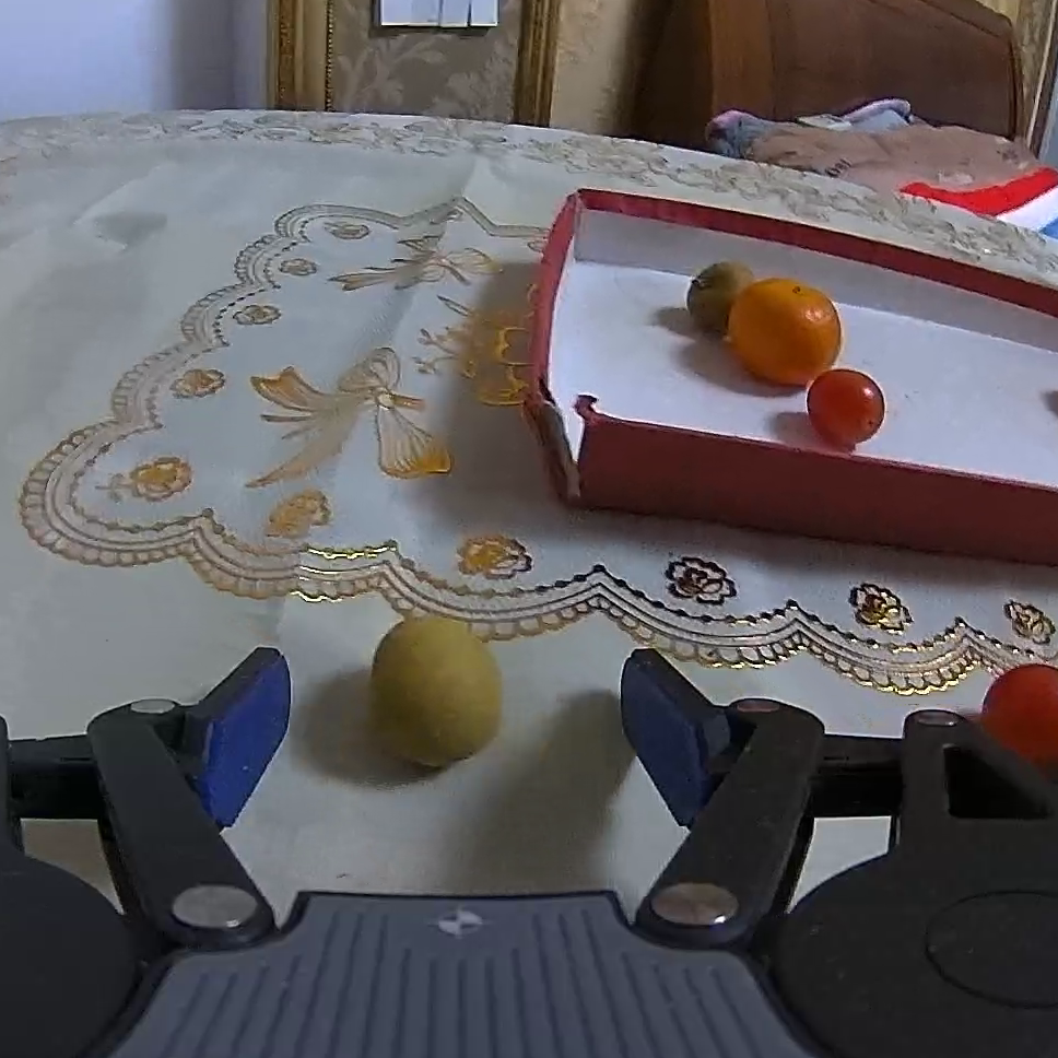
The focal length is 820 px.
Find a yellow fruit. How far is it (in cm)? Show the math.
Pixel: (435, 686)
Endpoints: (435, 616), (435, 770)
Size in the image = 770 − 616 = 154 px
Real size ≈ 3.1 cm
Depth = focal length × real size / size in the image = 820 × 3.1 / 154 = 16.5 cm
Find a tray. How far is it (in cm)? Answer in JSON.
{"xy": [892, 498], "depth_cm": 20.6}
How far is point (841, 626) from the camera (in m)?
0.197
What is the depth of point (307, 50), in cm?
82.5
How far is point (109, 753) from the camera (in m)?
0.083
